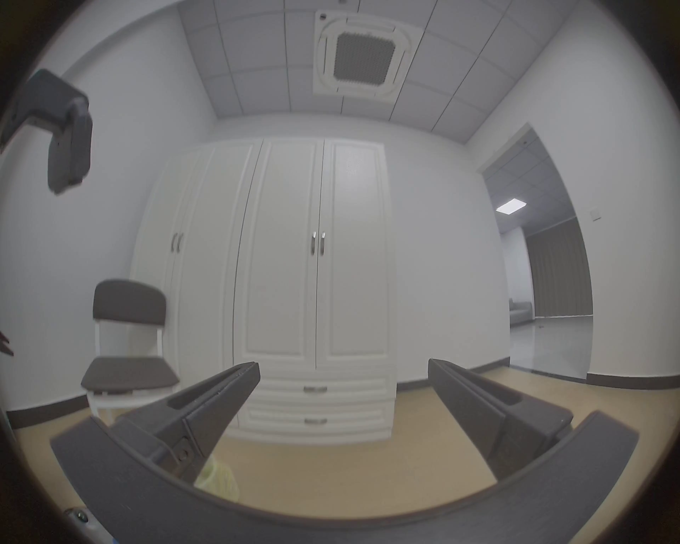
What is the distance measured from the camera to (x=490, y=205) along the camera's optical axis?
1808 mm

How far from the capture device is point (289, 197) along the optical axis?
3.036ft

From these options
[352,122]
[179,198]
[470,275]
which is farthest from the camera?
[352,122]

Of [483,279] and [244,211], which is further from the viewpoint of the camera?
[483,279]

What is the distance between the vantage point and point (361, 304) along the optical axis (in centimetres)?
87.2

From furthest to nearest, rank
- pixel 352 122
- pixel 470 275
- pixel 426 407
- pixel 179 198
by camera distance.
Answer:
pixel 352 122 > pixel 470 275 > pixel 426 407 > pixel 179 198

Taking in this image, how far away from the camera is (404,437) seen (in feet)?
2.519

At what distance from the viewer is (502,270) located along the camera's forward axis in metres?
1.677

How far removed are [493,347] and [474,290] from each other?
679mm

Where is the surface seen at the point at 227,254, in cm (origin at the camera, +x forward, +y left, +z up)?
(83.5, 56.7, 8.9)

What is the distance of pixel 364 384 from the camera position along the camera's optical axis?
79.9 centimetres

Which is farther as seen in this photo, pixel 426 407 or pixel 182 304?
pixel 426 407

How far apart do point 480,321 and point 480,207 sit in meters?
1.308

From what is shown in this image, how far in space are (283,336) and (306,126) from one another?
212.0 centimetres

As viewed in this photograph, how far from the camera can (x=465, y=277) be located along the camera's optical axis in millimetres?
1581

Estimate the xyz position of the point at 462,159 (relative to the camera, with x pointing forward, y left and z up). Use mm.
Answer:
(1918, -1624, 1490)

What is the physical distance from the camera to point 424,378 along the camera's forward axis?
4.457 feet

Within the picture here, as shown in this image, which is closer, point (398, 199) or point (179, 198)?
point (179, 198)

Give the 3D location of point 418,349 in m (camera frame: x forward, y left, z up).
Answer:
(1.416, -0.663, -0.650)

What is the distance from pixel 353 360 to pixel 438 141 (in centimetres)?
270.5

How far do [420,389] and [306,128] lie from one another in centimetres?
284.1

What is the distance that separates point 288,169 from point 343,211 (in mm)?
416

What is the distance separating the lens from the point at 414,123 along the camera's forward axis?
1866 millimetres
